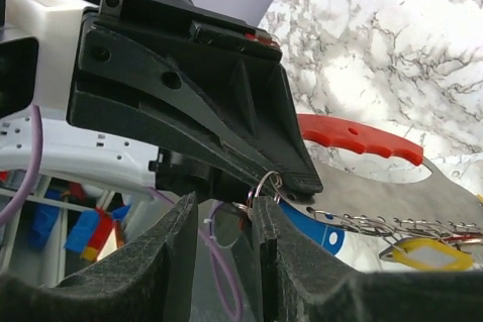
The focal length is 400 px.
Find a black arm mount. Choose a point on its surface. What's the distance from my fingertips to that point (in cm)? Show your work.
Where the fingertips would meet: at (225, 201), depth ≈ 14.9 cm
Black arm mount: at (175, 75), depth ≈ 17.7 cm
Ahead = object depth − fingertip depth = 17.7 − 14.9 = 2.8 cm
Right of the fingertips ≈ -2.3 cm
Down from the fingertips ≈ -5.2 cm
Straight-line distance = √(ahead² + right² + down²) = √(2.8² + (-2.3)² + (-5.2)²) = 6.3 cm
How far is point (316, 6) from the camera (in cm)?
55.6
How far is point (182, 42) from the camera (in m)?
0.19
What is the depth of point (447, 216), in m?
0.21
